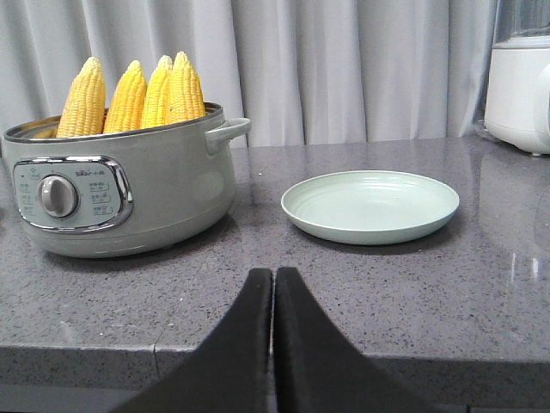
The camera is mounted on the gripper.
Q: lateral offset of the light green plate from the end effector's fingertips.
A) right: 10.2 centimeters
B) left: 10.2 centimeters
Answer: A
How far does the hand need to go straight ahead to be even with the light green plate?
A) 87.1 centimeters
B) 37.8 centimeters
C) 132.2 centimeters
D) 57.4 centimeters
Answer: B
